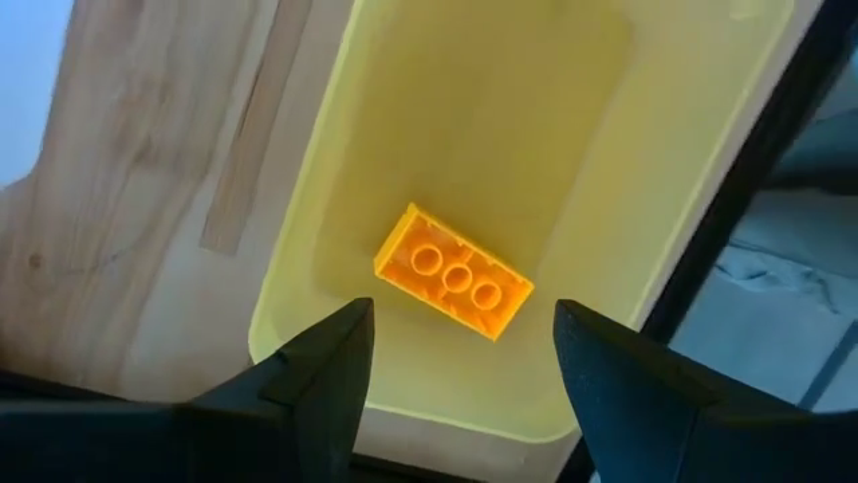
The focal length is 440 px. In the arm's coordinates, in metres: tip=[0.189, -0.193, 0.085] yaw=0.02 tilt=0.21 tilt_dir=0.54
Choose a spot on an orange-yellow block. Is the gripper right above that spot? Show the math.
Orange-yellow block: pixel (431, 262)
Going straight down, the gripper lands at: (422, 247)
Offset right in the picture ≈ 0.004 m
Offset up in the picture ≈ -0.007 m
Picture right, in the arm's axes = (cos(yaw), sin(yaw)) = (cos(0.02), sin(0.02)) = (1.000, 0.020)
Picture up, in the arm's axes = (-sin(yaw), cos(yaw)) = (-0.020, 1.000)
Move = offset right × picture right + offset up × picture up = 0.004 × (1.000, 0.020) + (-0.007) × (-0.020, 1.000) = (0.004, -0.007) m
Goal = tip + move = (0.189, -0.193) + (0.004, -0.007) = (0.193, -0.200) m
Distance to move = √(0.004² + (-0.007)²) = 0.008 m
Lined up (within 0.02 m)? 0.008 < 0.02, so yes
